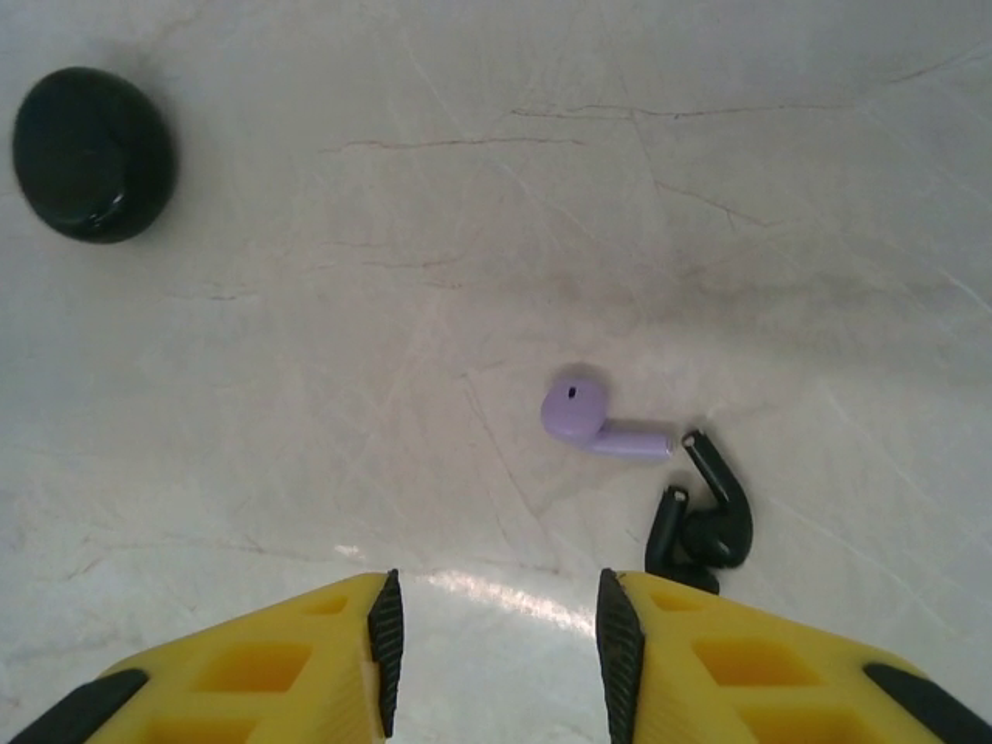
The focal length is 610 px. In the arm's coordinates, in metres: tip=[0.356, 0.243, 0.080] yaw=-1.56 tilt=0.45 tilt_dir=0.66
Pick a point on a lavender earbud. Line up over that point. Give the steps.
Lavender earbud: at (574, 409)
Where the gripper would land: (573, 482)
Offset right in the picture ≈ 0.002 m
Offset up in the picture ≈ 0.021 m
Picture right, in the arm's axes = (cos(yaw), sin(yaw)) = (cos(-1.56), sin(-1.56)) = (0.011, -1.000)
Picture up, in the arm's axes = (-sin(yaw), cos(yaw)) = (1.000, 0.011)
Move = offset right × picture right + offset up × picture up = 0.002 × (0.011, -1.000) + 0.021 × (1.000, 0.011) = (0.021, -0.002) m
New position = tip + move = (0.356, 0.243) + (0.021, -0.002) = (0.377, 0.241) m
Distance to move = √(0.021² + (-0.002)²) = 0.021 m
Lined up before moving (within 0.02 m)? 0.021 ≥ 0.02, so no
